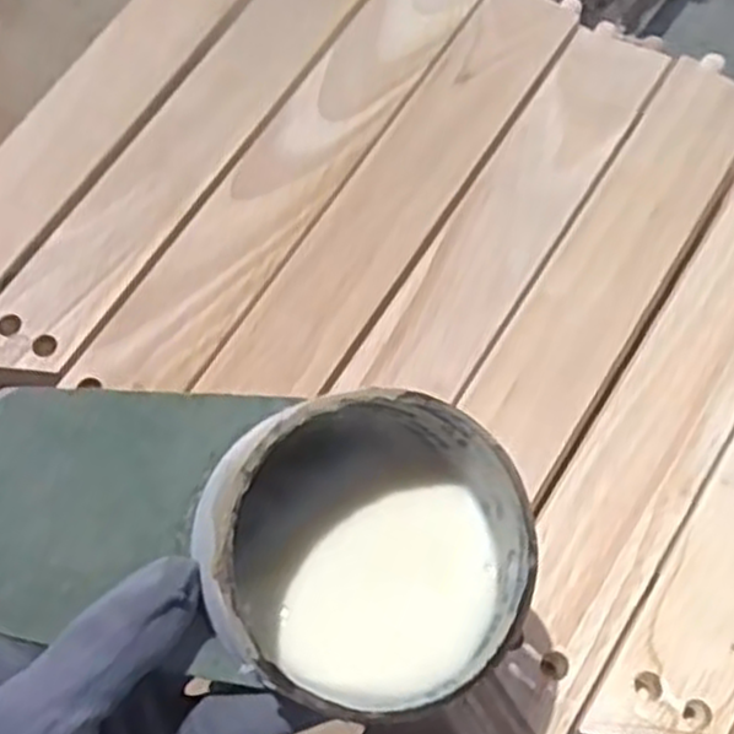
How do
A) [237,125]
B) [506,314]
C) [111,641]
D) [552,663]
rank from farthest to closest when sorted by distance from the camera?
[237,125] > [506,314] > [552,663] > [111,641]

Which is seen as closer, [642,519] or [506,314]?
[642,519]

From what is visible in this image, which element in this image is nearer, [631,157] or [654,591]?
[654,591]

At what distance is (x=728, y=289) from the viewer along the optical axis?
383 millimetres

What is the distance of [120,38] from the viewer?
0.444m

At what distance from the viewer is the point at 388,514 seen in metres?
0.265

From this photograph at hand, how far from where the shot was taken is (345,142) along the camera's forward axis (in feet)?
1.381

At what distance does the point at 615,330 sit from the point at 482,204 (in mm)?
78

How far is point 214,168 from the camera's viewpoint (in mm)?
415

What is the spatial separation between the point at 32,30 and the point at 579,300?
25.62 inches

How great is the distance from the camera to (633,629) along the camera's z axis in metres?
0.324

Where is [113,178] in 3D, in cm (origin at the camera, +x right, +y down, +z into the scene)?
(-10.9, -8.1, 41.5)

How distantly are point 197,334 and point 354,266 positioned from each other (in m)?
0.070

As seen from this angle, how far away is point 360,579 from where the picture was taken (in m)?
0.257

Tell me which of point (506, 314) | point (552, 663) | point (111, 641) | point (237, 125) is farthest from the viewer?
point (237, 125)

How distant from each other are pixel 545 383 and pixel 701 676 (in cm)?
12.0

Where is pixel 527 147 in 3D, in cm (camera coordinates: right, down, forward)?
(6.9, -9.4, 41.9)

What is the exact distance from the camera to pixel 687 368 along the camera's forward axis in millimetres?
367

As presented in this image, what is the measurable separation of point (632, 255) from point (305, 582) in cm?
21.3

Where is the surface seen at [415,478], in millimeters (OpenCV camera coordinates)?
(14, 32, 269)

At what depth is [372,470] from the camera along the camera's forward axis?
270 mm

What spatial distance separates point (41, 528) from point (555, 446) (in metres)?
0.190
